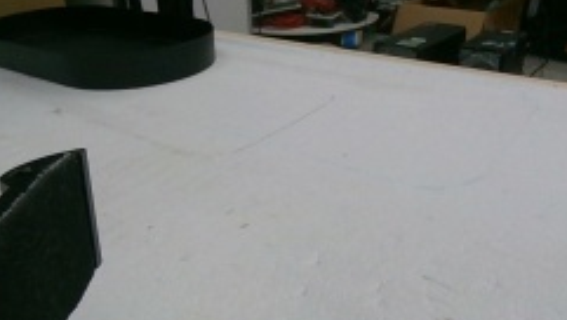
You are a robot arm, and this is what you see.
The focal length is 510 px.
From the lens, the point at (198, 314) is about 7.5in away.
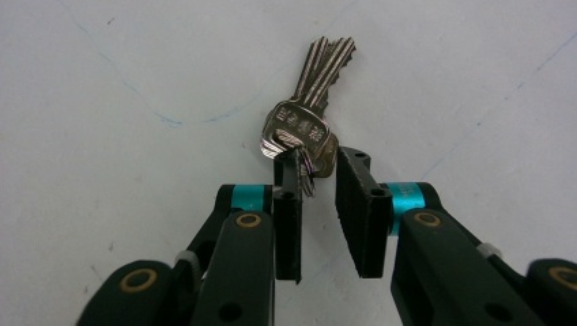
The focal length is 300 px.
From the lens, the point at (196, 140) is about 5.0in away.
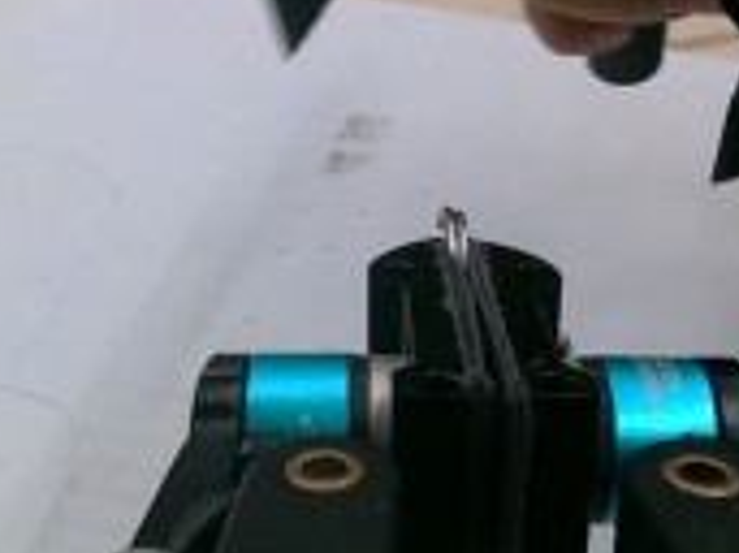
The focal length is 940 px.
From the lens, the point at (304, 157) is about 17.8in away.
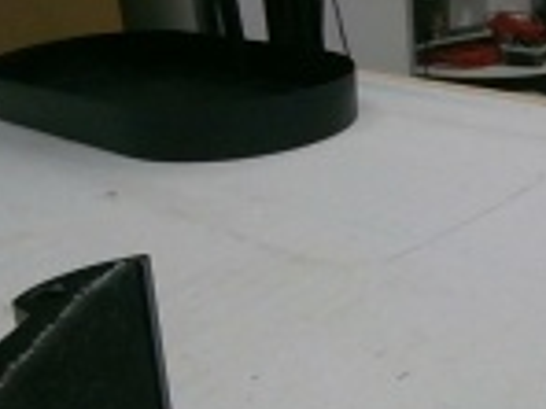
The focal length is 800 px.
From the lens, the point at (477, 57) is about 115.2in away.
